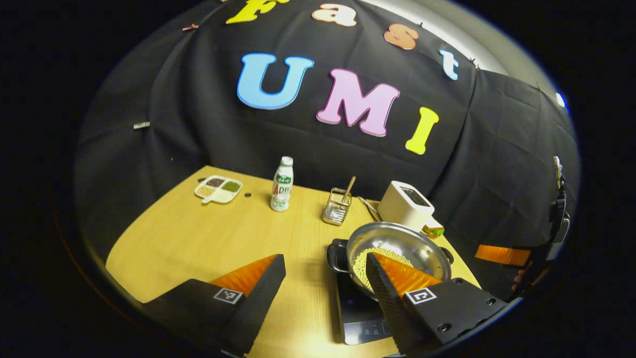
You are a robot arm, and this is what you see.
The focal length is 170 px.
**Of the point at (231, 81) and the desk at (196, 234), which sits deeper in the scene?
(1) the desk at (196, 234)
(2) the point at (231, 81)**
2

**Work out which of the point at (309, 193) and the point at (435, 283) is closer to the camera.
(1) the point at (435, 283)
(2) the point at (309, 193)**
1

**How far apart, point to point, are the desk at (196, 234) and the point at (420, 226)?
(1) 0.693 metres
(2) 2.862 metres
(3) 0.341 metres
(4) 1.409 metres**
1

